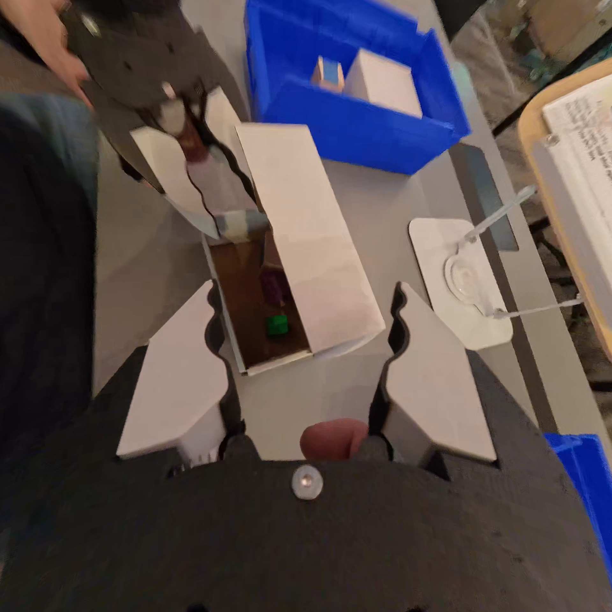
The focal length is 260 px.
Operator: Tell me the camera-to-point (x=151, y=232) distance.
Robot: approximately 269 mm
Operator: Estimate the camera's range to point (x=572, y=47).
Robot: approximately 2374 mm
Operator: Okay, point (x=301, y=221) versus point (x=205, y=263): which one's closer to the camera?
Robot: point (x=301, y=221)
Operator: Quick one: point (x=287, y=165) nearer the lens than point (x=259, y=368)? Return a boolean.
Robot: true
